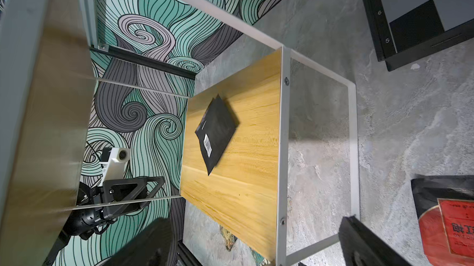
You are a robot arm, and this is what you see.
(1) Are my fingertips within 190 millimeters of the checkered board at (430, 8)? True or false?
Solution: False.
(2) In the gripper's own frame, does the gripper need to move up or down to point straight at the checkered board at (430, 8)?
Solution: Up.
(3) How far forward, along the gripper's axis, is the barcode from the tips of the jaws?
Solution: About 177 millimeters.
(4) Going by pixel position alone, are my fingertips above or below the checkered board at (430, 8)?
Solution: Below.
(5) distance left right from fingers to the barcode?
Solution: Left by 74 millimeters.
